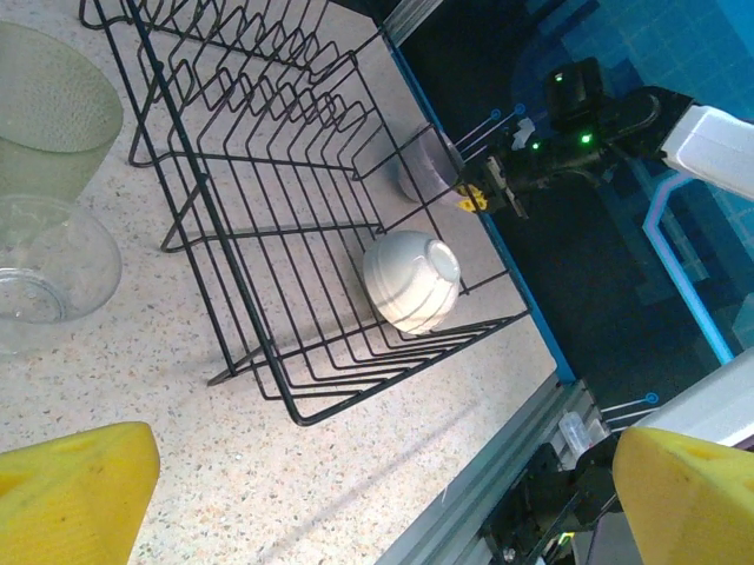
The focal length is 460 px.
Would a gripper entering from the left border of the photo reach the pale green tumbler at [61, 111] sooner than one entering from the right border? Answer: yes
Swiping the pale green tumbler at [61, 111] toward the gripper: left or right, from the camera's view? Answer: right
